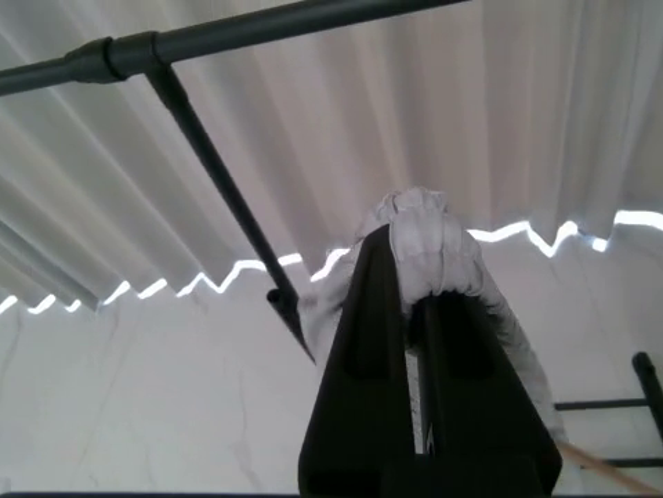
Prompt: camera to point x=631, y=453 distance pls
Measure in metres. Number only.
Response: 1.03

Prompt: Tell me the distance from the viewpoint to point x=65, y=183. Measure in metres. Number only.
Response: 1.40

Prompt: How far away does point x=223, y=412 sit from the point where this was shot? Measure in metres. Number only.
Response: 1.40

